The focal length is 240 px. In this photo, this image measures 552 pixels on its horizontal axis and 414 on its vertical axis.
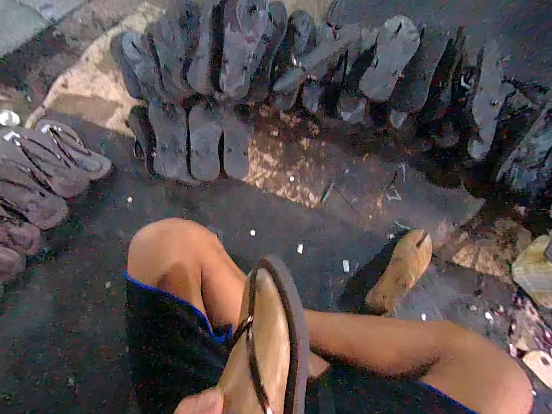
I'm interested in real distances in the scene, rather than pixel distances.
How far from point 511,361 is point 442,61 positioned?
66.7cm

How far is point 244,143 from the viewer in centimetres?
67.6

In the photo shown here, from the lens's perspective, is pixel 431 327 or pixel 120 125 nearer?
pixel 431 327

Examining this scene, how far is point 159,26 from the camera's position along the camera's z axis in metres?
0.632

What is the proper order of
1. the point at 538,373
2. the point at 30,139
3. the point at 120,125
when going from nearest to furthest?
the point at 538,373
the point at 30,139
the point at 120,125

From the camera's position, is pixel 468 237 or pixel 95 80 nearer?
pixel 468 237

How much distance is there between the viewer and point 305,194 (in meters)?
0.642

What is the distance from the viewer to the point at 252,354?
20.7 centimetres

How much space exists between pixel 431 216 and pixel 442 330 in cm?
26.4

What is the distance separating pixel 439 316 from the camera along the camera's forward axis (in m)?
0.545

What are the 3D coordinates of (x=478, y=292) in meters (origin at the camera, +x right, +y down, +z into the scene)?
(0.473, 0.200, 0.560)

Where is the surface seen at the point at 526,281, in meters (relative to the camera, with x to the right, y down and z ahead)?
(0.579, 0.173, 0.555)

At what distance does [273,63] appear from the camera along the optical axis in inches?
24.46

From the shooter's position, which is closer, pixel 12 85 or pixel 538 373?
pixel 538 373

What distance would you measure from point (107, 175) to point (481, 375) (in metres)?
0.979

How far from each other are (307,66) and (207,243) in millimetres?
519

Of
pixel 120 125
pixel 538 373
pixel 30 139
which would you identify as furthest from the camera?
pixel 120 125

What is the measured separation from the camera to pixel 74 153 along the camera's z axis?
62.3 centimetres

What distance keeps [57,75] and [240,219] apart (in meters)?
0.741

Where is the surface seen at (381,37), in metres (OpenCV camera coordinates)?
(0.231, -0.371, 0.528)

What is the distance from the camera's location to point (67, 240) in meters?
0.572

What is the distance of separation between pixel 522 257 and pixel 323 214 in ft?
1.525

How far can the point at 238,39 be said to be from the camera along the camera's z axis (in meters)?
0.559
